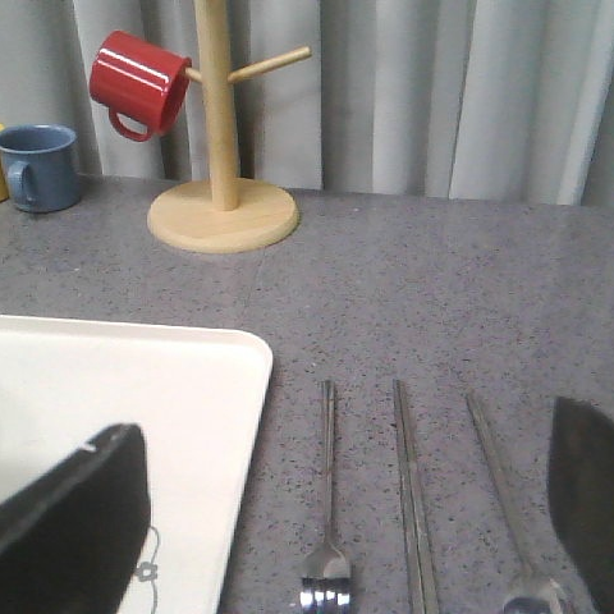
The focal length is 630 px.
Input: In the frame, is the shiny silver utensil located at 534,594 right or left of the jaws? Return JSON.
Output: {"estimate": "right"}
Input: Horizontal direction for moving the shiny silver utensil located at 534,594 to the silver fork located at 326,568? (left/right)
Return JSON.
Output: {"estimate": "left"}
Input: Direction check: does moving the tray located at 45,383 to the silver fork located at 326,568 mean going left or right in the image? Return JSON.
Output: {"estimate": "right"}
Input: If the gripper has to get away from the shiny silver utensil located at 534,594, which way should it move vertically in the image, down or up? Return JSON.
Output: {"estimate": "up"}
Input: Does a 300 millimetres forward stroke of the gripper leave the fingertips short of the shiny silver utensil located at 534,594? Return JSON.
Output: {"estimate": false}
